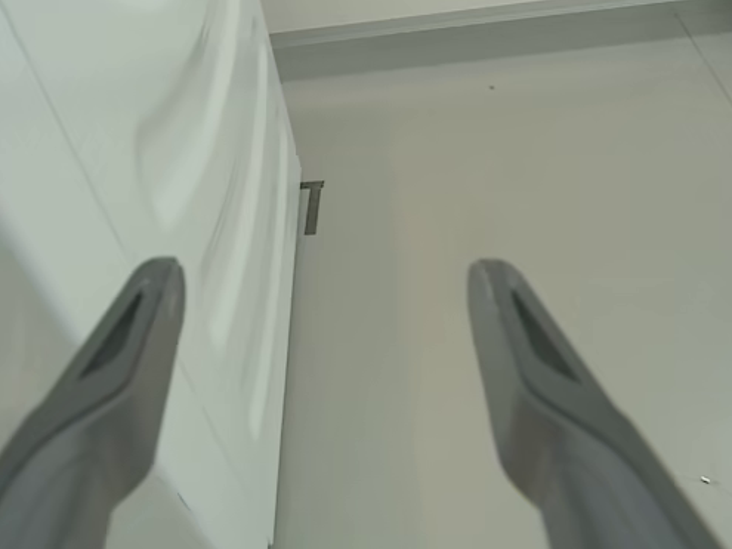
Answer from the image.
Of the spot at (x=528, y=145) and the spot at (x=179, y=12), the one sitting further away is the spot at (x=528, y=145).
Of the spot at (x=6, y=162) and the spot at (x=374, y=175), the one sitting further away is the spot at (x=374, y=175).
Of the spot at (x=86, y=230) and the spot at (x=697, y=191), the one sitting further away is the spot at (x=697, y=191).
The spot at (x=688, y=357) sits 58 cm from the camera.
The distance from the spot at (x=374, y=175) to the spot at (x=179, y=12) is 41 cm.
